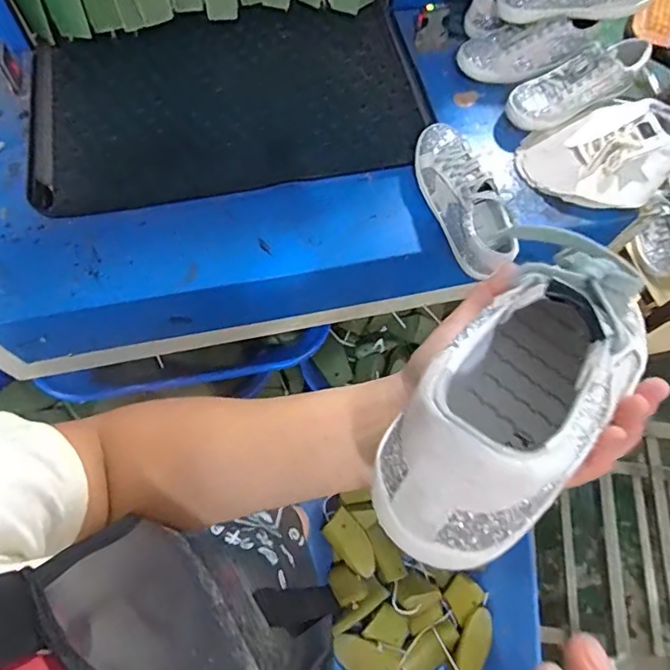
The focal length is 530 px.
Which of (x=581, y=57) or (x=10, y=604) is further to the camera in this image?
(x=581, y=57)

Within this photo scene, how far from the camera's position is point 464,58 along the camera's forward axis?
0.86 m

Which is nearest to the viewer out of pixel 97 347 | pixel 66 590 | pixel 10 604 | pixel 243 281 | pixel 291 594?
pixel 10 604

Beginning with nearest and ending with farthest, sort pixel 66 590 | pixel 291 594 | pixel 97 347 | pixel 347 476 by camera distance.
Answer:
pixel 66 590
pixel 347 476
pixel 291 594
pixel 97 347

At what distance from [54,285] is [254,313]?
0.938 ft

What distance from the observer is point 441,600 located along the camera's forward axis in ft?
4.02

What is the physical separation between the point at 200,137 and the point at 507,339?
683mm

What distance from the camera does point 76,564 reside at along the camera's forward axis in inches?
9.16

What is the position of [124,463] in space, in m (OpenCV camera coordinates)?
(-0.127, 0.077, 0.319)

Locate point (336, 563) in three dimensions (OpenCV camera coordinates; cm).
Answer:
(0.3, 53.8, 126.7)

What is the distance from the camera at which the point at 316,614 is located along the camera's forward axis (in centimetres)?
56.8

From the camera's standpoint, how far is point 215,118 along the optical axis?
2.812ft

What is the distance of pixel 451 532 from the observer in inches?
8.13

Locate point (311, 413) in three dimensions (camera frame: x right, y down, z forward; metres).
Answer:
(-0.014, 0.047, 0.321)

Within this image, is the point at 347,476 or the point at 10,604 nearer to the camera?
the point at 10,604

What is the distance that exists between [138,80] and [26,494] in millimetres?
816

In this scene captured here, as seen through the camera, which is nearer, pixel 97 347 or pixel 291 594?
pixel 291 594

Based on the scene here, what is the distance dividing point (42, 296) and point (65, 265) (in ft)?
0.17

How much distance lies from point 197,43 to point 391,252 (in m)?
0.53

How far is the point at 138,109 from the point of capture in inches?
33.55

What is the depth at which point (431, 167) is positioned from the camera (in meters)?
0.76

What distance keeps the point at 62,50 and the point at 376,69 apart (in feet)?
1.76

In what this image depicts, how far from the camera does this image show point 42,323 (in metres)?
0.71
